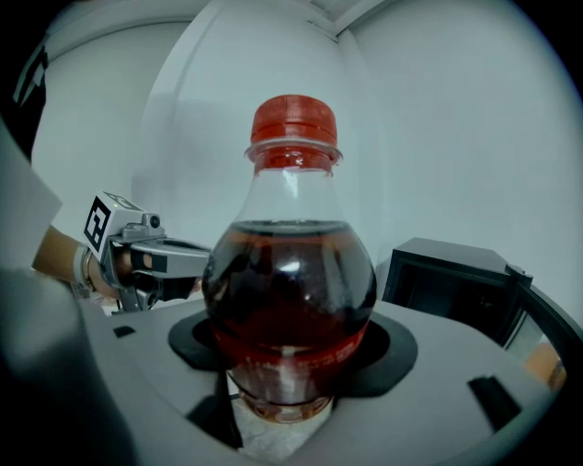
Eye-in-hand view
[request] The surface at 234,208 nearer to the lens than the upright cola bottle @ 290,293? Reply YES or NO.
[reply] NO.
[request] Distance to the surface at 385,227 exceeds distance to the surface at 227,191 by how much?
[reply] Approx. 244 mm.
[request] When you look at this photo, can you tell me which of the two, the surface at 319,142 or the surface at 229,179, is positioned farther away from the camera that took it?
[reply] The surface at 229,179.
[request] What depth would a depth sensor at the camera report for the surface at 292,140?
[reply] Approx. 65 mm.
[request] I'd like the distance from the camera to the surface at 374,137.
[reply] Approx. 628 mm.
